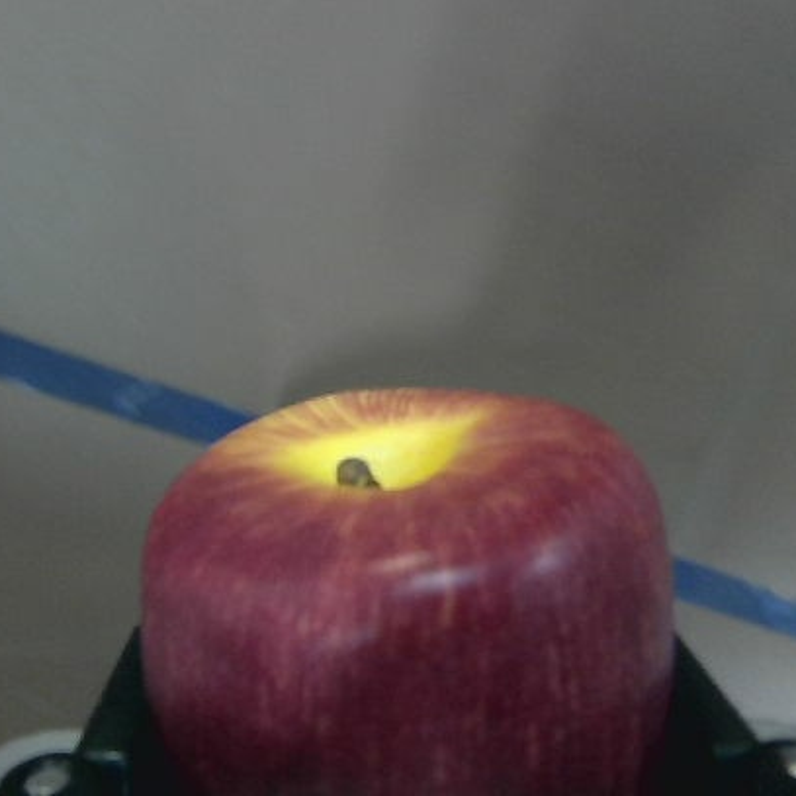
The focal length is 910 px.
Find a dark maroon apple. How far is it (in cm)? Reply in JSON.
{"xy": [409, 585], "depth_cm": 13.6}
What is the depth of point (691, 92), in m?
0.201
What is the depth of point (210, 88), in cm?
18.6
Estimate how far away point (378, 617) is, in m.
0.135
